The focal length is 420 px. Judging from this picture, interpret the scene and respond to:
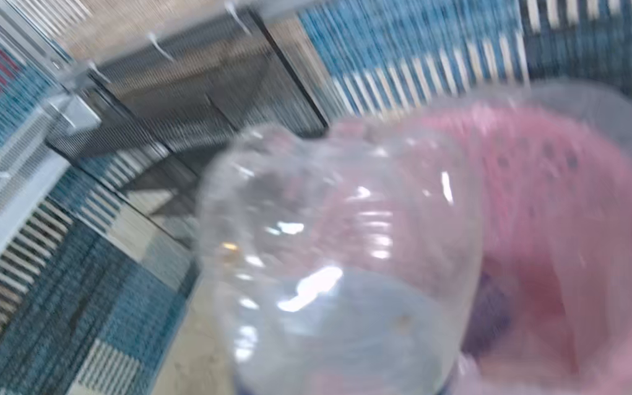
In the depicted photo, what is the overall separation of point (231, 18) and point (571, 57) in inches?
13.49

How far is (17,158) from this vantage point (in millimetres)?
555

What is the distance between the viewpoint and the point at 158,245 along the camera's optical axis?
807mm

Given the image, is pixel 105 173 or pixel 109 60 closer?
pixel 109 60

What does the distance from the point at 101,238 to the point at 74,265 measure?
62mm

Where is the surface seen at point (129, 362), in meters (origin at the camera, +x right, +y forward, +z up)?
(-0.341, 0.742, -0.283)

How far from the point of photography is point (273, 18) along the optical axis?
1.435 feet

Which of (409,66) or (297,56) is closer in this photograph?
(409,66)

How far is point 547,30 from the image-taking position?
408 millimetres

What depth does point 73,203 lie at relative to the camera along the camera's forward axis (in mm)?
674

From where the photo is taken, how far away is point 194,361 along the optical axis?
27.28 inches

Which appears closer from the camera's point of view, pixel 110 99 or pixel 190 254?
pixel 110 99

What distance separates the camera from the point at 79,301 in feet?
2.209

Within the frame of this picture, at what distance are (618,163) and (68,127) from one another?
2.038 ft

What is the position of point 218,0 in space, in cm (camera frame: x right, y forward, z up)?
(-11.0, 46.8, 20.6)

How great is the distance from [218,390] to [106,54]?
49.1 cm

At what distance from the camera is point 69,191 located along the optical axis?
0.668 meters
